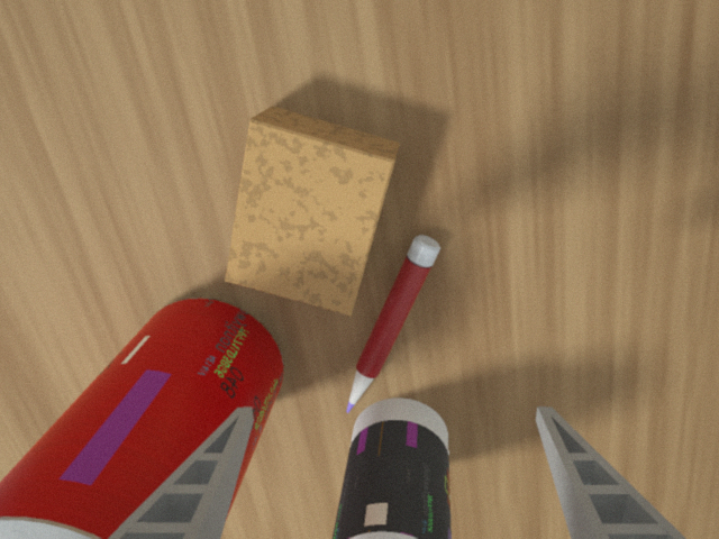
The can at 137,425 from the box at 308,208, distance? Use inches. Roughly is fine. Around 3 in, point to point.
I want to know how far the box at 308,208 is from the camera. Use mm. Its depth is about 188 mm.
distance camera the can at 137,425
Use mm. Roughly 167 mm.
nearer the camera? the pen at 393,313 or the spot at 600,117 The nearer one is the spot at 600,117.
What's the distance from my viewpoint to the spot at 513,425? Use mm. Somewhere near 251 mm.
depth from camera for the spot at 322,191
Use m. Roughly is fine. Close to 0.18 m.
